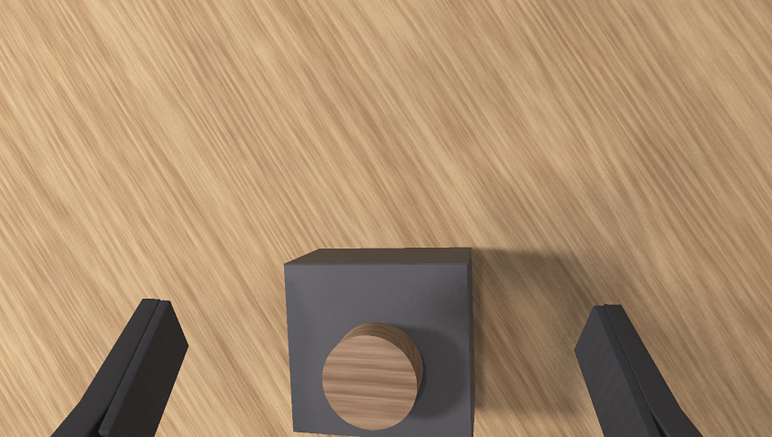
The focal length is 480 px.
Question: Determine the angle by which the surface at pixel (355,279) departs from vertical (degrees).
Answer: 90°

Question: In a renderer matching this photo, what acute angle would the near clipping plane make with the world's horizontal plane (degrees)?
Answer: 13°

